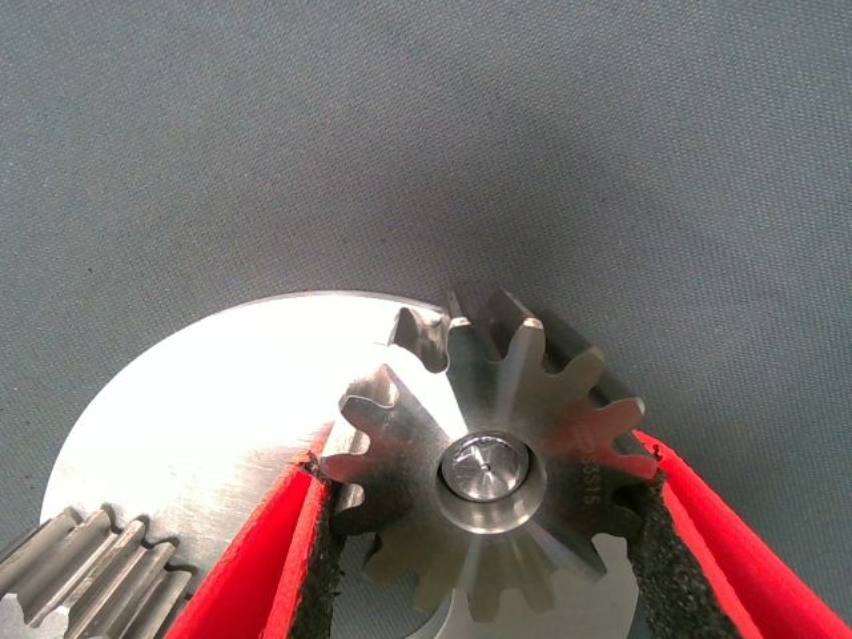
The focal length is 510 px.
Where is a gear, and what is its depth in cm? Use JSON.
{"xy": [486, 478], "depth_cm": 7.6}
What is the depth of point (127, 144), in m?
0.098
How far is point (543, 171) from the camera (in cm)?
10.2
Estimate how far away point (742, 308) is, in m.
0.110
